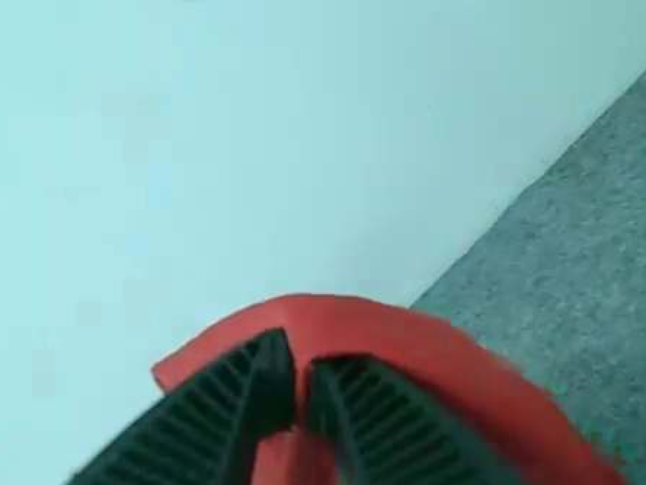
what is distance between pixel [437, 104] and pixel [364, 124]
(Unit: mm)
74 mm
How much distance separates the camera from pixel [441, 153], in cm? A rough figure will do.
62 cm
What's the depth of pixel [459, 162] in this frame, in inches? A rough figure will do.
25 in
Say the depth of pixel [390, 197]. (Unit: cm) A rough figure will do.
61 cm
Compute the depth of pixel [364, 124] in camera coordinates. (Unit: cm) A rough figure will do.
58 cm
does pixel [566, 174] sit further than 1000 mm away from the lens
No
